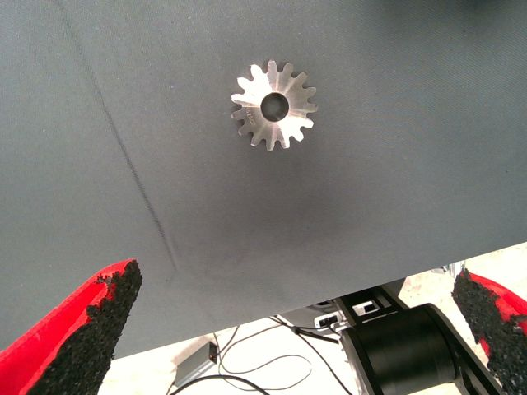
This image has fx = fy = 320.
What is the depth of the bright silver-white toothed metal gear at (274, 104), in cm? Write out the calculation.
Actual span: about 4.9 cm
Edge pixels: (274, 61), (274, 146)
Span in the image = 146 - 61 = 85 px
Depth = focal length * actual span / span in the image = 320 * 4.9 / 85 = 18.4 cm
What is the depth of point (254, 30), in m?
0.201
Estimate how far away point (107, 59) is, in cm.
19.7
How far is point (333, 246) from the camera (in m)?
0.269
